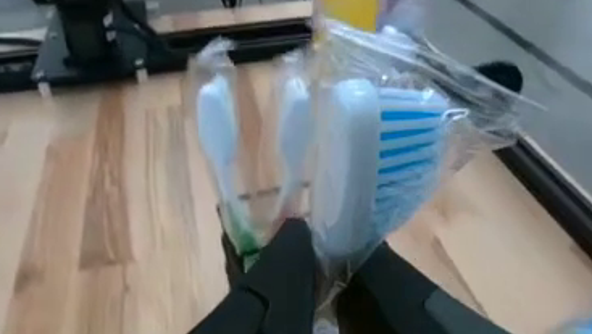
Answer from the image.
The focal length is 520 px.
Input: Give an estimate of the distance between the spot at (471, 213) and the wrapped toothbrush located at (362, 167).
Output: The distance separating the spot at (471, 213) and the wrapped toothbrush located at (362, 167) is roughly 36.4 cm.
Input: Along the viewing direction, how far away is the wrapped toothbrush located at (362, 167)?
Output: From the viewpoint of this photo, the wrapped toothbrush located at (362, 167) is 8.0 cm away.
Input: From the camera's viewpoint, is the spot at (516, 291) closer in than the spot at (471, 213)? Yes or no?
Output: yes
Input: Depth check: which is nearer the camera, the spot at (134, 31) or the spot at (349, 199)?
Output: Of the spot at (134, 31) and the spot at (349, 199), the shallower in depth is the spot at (349, 199).
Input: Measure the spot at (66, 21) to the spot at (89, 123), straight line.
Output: Between the spot at (66, 21) and the spot at (89, 123), the distance is 12.1 cm.
